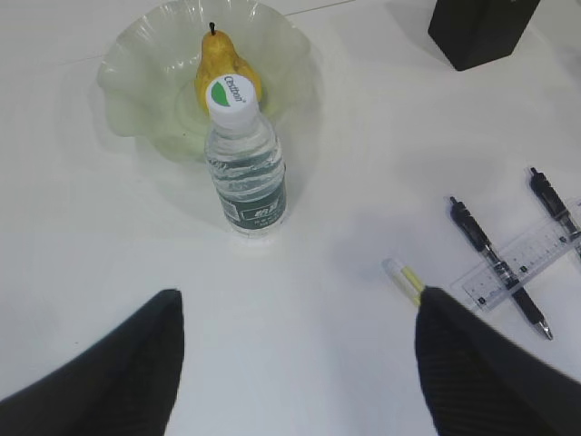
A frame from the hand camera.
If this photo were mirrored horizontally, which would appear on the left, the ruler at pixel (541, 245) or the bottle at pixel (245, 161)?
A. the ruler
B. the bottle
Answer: A
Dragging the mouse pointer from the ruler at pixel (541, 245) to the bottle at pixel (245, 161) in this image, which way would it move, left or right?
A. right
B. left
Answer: B
